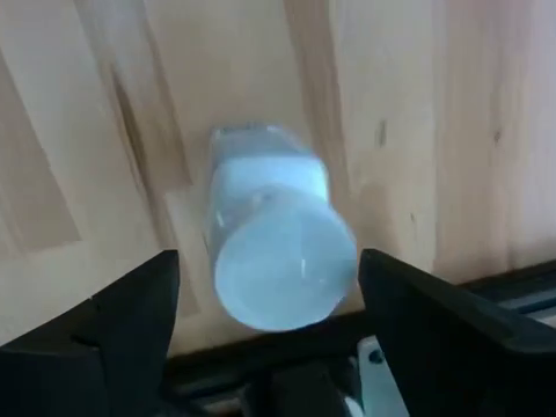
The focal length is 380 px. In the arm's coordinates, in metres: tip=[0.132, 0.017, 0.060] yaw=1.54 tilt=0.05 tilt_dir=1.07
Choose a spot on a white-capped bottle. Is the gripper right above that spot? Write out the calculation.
White-capped bottle: at (279, 261)
Going straight down, the gripper lands at: (279, 274)
Error right in the image ≈ -0.002 m
Error up in the image ≈ 0.011 m
Image right, in the arm's axes = (cos(yaw), sin(yaw)) = (cos(1.54), sin(1.54)) = (0.031, 1.000)
Image up, in the arm's axes = (-sin(yaw), cos(yaw)) = (-1.000, 0.031)
Move = error right · image right + error up · image up = -0.002 · (0.031, 1.000) + 0.011 · (-1.000, 0.031) = (-0.011, -0.002) m
Goal = tip + move = (0.132, 0.017) + (-0.011, -0.002) = (0.121, 0.015) m
Distance to move = √((-0.011)² + (-0.002)²) = 0.011 m
Lined up (within 0.02 m)? 0.011 < 0.02, so yes
